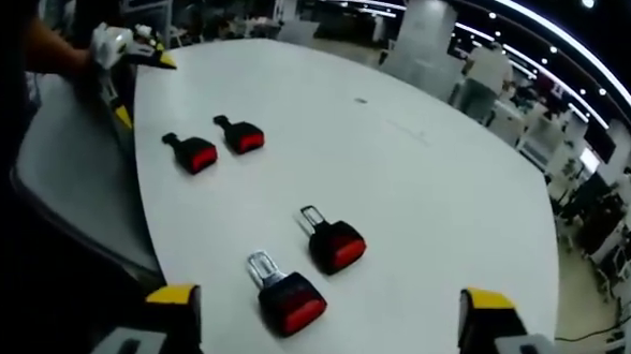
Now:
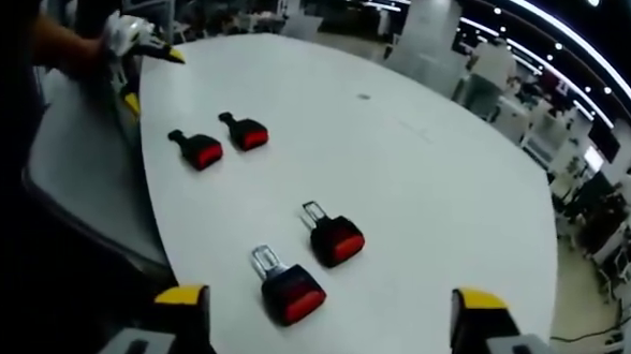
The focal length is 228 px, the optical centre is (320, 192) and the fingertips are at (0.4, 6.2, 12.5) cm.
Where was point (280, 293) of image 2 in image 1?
[278, 302]
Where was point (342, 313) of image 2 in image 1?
[344, 321]
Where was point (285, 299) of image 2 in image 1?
[284, 309]
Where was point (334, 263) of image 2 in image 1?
[334, 270]
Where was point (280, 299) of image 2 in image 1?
[279, 309]
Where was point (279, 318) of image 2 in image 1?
[278, 328]
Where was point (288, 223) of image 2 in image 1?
[285, 228]
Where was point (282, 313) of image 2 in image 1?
[281, 324]
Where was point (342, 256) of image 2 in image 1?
[343, 263]
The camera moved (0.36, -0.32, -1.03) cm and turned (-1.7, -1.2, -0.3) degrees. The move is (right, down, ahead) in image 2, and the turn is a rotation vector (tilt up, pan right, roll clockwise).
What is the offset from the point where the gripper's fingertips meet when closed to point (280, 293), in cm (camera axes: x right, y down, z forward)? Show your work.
Same point in image 1: (278, 302)
Lens distortion: small
With the camera's turn undone = (278, 302) rotated by (1.7, 1.2, 0.3) degrees = (283, 293)
Parallax in x = 283 - 280 = 3 px, too small to triangulate
Estimated depth ≈ 18.6 cm
Right of the camera ≈ -3.5 cm
Down from the camera ≈ 9.0 cm
Offset = (right, down, depth) - fingertips = (-3.5, 9.0, 18.6) - (0.4, 6.2, 12.5) = (-3.9, 2.8, 6.1) cm
Is that point where the fingertips would close? no
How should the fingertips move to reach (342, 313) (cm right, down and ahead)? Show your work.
Same point in image 1: (344, 321)
Lens distortion: too large to triangulate
Estimated depth ≈ 20.9 cm
Right of the camera ≈ 2.3 cm
Down from the camera ≈ 12.4 cm
Offset = (right, down, depth) - fingertips = (2.3, 12.4, 20.9) - (0.4, 6.2, 12.5) = (1.9, 6.2, 8.4) cm
Is that point where the fingertips would close? no
